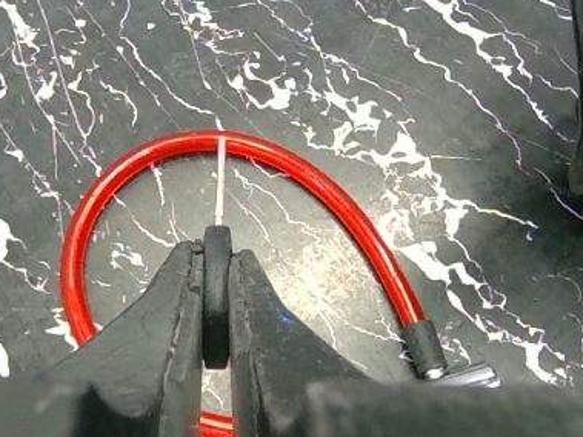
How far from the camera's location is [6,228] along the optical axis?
384 millimetres

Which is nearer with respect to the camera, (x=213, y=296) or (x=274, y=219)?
(x=213, y=296)

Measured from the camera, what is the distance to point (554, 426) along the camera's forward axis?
3.4 centimetres

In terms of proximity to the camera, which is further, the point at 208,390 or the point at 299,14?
the point at 299,14

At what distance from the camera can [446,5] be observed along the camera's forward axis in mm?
451

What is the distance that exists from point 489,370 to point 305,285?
105mm

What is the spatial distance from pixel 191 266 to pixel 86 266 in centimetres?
27.3

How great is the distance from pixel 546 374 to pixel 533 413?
36.6 centimetres

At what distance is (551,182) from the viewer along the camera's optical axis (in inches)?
16.15

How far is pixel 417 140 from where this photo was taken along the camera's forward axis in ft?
1.363

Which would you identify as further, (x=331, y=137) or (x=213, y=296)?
(x=331, y=137)

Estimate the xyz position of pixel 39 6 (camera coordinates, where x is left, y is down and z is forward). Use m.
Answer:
(0.175, -0.147, 0.438)

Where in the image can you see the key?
[217,302]

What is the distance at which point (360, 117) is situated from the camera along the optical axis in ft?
1.376

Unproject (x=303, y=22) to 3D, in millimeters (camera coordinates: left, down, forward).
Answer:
(-7, -131, 441)

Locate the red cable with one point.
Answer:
(71, 248)

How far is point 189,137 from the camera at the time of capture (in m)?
0.397

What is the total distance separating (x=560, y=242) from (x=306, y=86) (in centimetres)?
17.6

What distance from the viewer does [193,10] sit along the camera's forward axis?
1.448 ft
